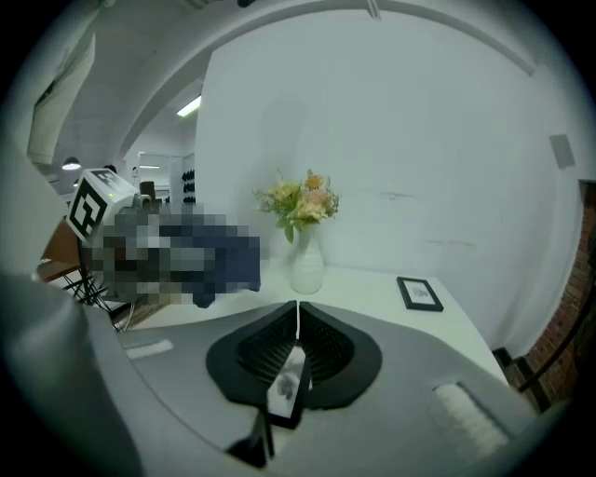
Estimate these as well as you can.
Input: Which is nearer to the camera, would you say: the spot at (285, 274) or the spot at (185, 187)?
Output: spot at (285, 274)
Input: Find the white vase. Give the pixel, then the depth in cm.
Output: (307, 264), 36 centimeters
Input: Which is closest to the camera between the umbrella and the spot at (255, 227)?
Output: No umbrella in this image
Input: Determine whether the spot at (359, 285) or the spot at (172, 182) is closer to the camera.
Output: spot at (359, 285)
